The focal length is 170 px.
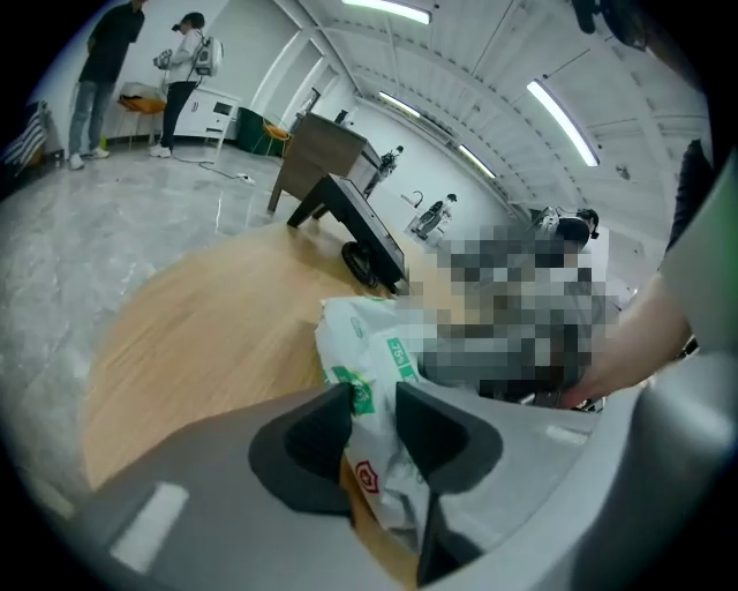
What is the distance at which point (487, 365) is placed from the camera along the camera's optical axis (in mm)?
98

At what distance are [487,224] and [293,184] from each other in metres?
5.623

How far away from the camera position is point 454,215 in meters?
4.662

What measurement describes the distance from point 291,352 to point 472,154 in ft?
17.100

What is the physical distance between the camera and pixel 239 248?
0.536 ft

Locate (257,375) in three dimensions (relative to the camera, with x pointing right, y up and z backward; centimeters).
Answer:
(-7.7, -5.3, -10.1)

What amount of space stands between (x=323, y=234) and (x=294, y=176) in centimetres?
108.2

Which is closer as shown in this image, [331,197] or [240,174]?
[331,197]

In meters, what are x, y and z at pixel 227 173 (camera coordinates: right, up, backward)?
(-1.381, 1.205, -1.178)

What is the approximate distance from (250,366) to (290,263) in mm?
131

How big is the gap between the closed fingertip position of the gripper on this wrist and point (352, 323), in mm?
44

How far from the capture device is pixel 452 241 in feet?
16.751

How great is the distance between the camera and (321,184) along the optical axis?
8.14 inches

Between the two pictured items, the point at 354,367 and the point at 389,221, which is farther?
the point at 389,221

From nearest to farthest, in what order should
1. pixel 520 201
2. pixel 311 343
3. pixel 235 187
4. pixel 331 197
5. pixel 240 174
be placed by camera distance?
pixel 311 343
pixel 331 197
pixel 235 187
pixel 240 174
pixel 520 201

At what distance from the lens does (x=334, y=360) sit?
10.6cm

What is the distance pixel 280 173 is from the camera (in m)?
0.985

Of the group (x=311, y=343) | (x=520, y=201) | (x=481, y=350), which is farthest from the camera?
(x=520, y=201)

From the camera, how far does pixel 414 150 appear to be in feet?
13.239

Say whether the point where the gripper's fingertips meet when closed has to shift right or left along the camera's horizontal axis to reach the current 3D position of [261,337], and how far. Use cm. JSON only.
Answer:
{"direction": "left", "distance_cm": 9.3}

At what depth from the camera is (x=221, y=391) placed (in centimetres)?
8.0

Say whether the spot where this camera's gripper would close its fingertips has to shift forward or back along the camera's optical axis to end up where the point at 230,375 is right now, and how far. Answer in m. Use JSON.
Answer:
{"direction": "back", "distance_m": 0.021}

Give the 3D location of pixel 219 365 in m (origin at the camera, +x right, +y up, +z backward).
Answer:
(-0.099, -0.044, -0.089)

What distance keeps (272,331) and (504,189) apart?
622.6 centimetres

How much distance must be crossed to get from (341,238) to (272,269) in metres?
0.187

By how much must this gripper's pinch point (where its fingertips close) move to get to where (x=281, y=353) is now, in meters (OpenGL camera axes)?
(-0.076, 0.011, -0.012)
